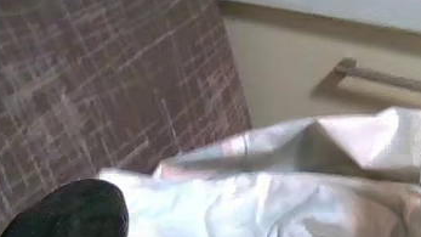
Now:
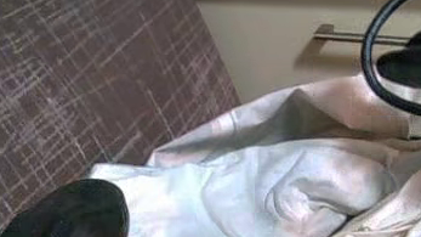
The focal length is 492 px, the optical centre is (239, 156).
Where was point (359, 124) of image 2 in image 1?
[373, 165]
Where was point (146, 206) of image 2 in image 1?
[147, 219]
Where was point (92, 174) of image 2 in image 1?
[100, 176]
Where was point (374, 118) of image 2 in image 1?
[389, 161]
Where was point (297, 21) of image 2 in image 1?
[320, 51]
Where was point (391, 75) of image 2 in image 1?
moved
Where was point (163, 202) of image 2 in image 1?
[165, 218]
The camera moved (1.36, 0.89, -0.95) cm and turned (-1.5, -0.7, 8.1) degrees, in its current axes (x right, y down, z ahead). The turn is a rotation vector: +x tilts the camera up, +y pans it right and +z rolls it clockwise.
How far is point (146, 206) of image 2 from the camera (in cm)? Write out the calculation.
Same point in image 1: (147, 219)
Lens distortion: small
Without the rotation = (147, 219) rotated by (1.5, 0.7, -8.1) degrees = (162, 218)
Disparity in x = 162 - 146 = 16 px
Pixels from centre = 162 - 239 = -77 px
Depth = (focal length × move right - pixels from centre × move ahead) / disparity = (492 × 1.36 - (-77) × (-0.95)) / 16 = (669.12 - 73.15) / 16 = 595.97 / 16 = 37.2 cm
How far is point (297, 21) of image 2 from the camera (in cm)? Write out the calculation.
Same point in image 1: (320, 51)
Lens distortion: small
Without the rotation = (320, 51) rotated by (1.5, 0.7, -8.1) degrees = (310, 26)
Disparity in x = 310 - 297 = 13 px
Pixels from centre = 310 - 239 = 71 px
Depth = (focal length × move right - pixels from centre × move ahead) / disparity = (492 × 1.36 - 71 × (-0.95)) / 13 = (669.12 - (-67.45)) / 13 = 736.57 / 13 = 56.7 cm
